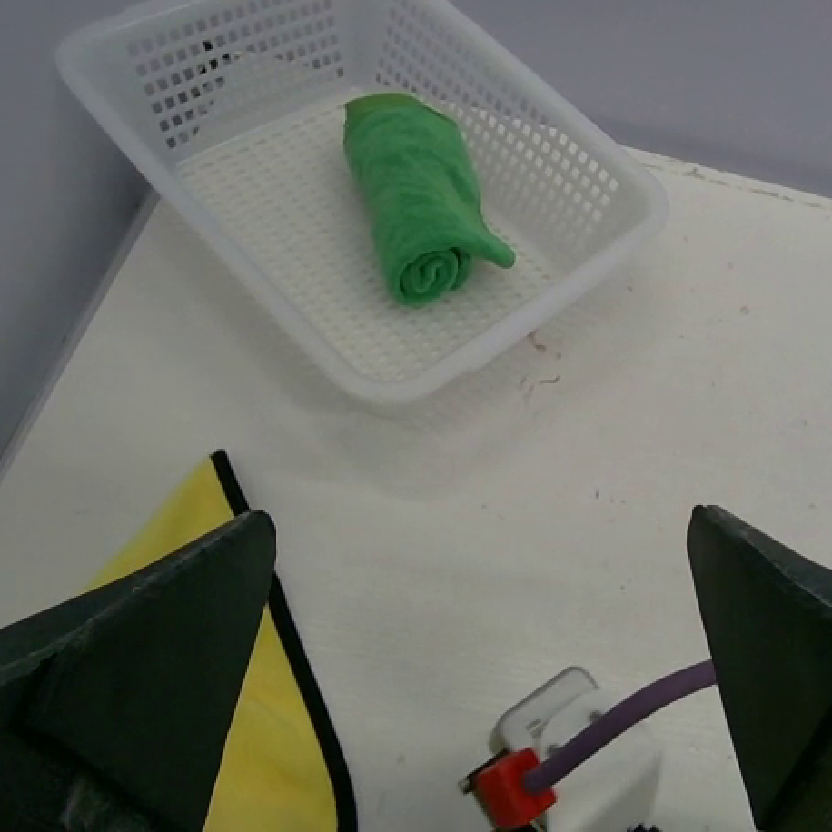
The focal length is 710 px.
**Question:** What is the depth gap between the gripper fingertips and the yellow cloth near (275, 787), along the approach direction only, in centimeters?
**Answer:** ~1.3 centimeters

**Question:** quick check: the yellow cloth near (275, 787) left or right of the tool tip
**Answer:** Left

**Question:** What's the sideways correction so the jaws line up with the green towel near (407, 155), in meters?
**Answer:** 0.070 meters to the left

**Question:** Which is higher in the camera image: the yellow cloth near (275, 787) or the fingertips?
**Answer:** The fingertips

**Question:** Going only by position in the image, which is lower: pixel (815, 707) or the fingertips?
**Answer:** Pixel (815, 707)

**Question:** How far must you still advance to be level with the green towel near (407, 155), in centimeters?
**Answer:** ~38.3 centimeters

